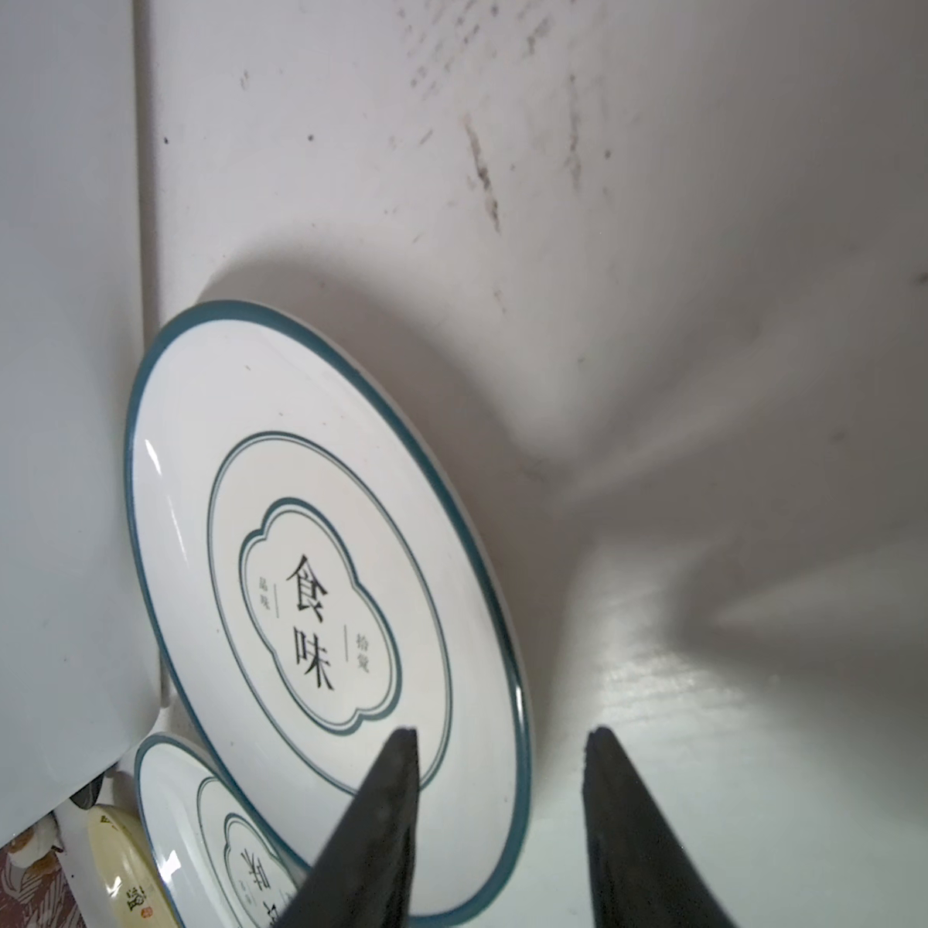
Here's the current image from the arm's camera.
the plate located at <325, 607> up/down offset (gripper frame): 1.0 in down
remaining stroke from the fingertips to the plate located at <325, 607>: 2.6 in
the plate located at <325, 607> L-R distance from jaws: 2.1 in left
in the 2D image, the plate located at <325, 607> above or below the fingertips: above
